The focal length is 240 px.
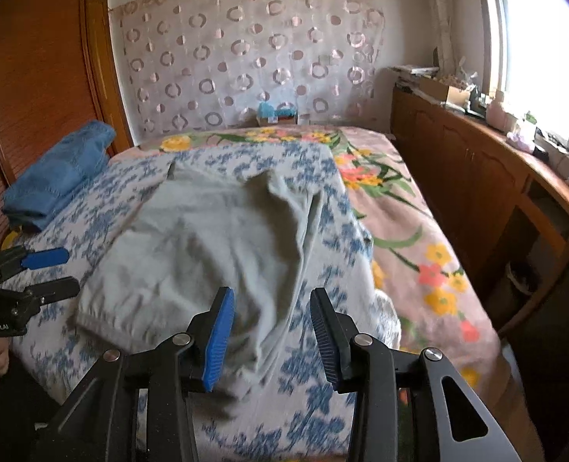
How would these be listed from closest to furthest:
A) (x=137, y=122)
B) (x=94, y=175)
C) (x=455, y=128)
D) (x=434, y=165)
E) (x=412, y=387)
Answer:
(x=412, y=387)
(x=94, y=175)
(x=455, y=128)
(x=434, y=165)
(x=137, y=122)

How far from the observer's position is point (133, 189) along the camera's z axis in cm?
36.0

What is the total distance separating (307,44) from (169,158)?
1686 millimetres

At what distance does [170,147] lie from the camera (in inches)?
44.95

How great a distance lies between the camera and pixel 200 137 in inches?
48.64

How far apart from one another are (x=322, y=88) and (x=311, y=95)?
4.43 inches

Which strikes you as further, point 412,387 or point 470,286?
point 470,286

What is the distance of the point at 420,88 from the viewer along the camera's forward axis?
1.327 metres

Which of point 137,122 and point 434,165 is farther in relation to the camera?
point 137,122

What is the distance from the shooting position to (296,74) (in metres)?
1.648

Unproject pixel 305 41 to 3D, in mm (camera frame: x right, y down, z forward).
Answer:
(182, -1444, 1459)

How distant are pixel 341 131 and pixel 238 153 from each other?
98.8cm

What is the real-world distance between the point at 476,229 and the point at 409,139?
885 mm

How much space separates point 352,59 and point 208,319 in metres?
2.058

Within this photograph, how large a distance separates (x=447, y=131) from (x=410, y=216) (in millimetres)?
915

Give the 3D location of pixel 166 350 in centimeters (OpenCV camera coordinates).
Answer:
(-3.9, 4.0, 6.9)

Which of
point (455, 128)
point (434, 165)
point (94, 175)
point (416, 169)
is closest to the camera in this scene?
point (94, 175)

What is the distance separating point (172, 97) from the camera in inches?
67.92

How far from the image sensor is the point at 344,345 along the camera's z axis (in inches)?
2.85

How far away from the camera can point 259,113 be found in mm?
1777

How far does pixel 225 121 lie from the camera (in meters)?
1.894

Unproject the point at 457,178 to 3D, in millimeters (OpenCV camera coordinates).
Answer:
(978, -300, 1105)

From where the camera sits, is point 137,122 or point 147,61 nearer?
point 147,61
